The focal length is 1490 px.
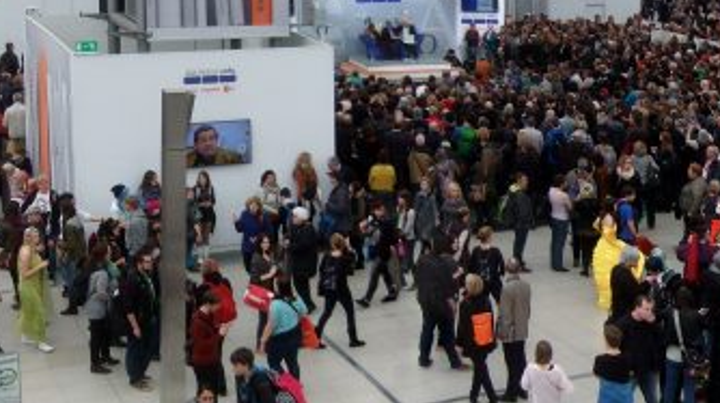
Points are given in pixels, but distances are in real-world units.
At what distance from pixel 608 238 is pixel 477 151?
178 inches

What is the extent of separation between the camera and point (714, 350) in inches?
468

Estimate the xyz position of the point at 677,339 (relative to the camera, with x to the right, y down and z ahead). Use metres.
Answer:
(2.45, 1.06, 11.47)

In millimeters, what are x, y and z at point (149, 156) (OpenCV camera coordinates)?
(-2432, -526, 17282)

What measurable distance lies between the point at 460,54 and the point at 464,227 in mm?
20330

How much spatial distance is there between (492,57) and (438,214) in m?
16.5

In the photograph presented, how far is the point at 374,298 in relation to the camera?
1574cm

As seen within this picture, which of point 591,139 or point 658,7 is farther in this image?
point 658,7

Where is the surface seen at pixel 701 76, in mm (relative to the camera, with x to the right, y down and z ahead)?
(5565, -2033, 24073)

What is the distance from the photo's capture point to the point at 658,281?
12.7 metres

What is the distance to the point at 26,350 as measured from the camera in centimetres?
1393

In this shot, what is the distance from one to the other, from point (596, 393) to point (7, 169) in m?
7.61

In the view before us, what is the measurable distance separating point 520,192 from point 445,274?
364 centimetres

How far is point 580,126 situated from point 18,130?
25.4 feet

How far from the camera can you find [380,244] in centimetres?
1524

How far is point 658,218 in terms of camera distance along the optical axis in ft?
63.6

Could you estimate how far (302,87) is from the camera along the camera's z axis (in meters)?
17.8

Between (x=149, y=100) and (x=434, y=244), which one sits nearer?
(x=434, y=244)

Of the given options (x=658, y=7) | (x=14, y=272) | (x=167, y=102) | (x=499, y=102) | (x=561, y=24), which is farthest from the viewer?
(x=658, y=7)

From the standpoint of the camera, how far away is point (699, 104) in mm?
20897

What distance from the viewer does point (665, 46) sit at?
2947cm

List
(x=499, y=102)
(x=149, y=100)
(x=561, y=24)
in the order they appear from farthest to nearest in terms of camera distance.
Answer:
1. (x=561, y=24)
2. (x=499, y=102)
3. (x=149, y=100)

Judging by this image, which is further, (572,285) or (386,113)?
(386,113)
